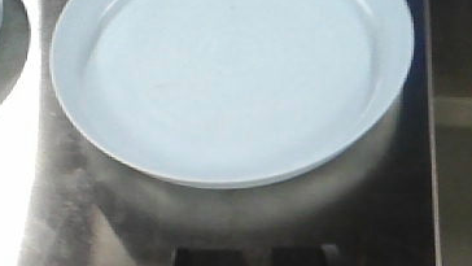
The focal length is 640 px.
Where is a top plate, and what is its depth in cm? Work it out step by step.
Position in the image: (231, 51)
Opposite edges: (51, 53), (411, 53)
Size in pixels = 411 - 51 = 360 px
Real size ≈ 18.0 cm
Depth = focal length * real size / size in pixels = 640 * 18.0 / 360 = 32.0 cm
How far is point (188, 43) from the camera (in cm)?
35.2
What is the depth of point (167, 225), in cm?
29.0
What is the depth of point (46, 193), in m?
0.30
